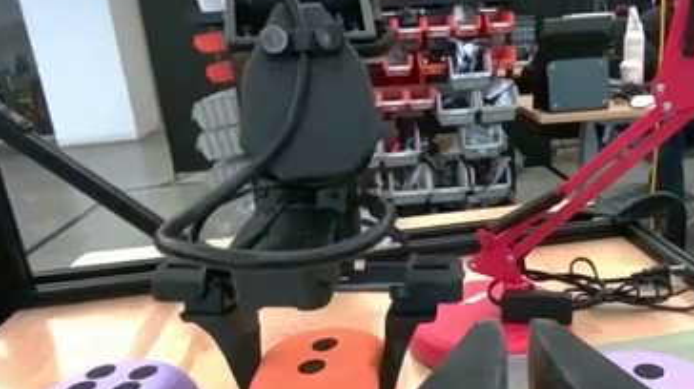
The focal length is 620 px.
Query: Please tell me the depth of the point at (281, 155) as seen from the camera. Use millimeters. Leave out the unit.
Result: 291
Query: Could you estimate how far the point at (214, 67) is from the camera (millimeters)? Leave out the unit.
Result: 2896
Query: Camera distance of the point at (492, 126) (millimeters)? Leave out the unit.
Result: 2250
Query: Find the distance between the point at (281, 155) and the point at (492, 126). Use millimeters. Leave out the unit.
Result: 2054
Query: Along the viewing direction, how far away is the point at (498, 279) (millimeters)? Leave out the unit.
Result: 528
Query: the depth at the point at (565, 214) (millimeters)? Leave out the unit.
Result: 481
